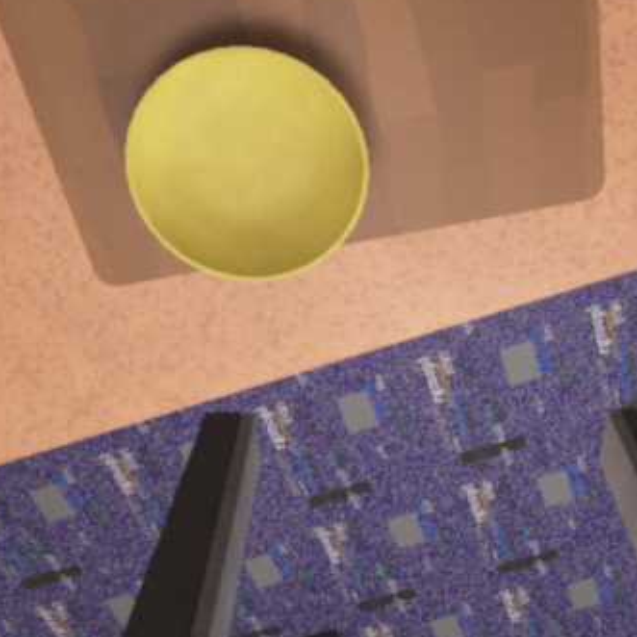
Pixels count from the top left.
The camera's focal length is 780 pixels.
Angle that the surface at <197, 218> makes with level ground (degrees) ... 38
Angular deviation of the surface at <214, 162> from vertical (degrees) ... 90
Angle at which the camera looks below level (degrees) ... 62
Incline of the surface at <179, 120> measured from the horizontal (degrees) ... 34
